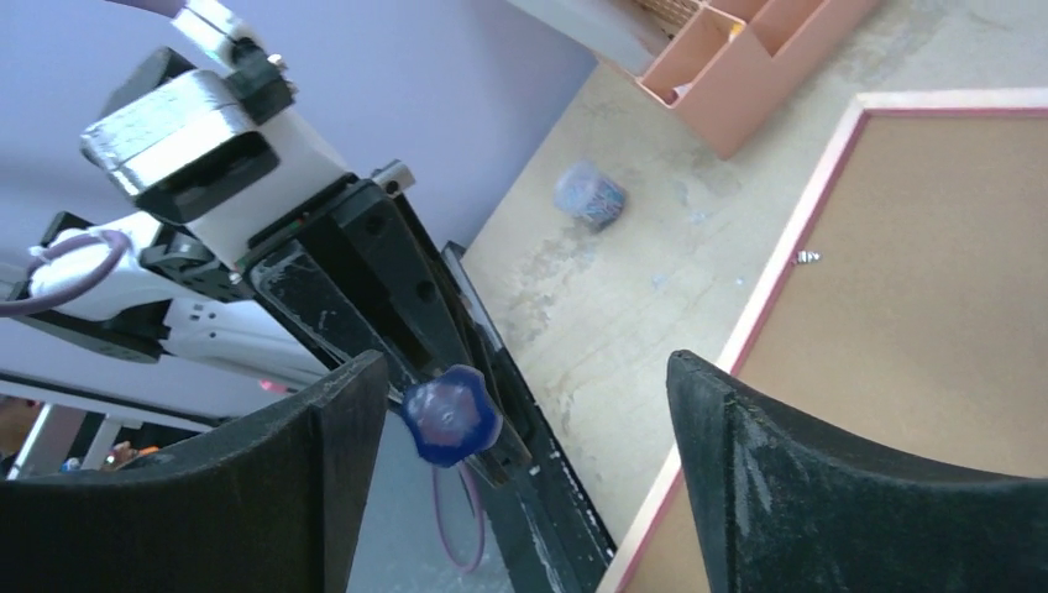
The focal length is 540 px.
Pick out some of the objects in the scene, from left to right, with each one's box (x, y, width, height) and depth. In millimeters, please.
1. clear plastic cup: [555, 161, 70, 69], 566 mm
2. brown framed board: [598, 89, 450, 504], 339 mm

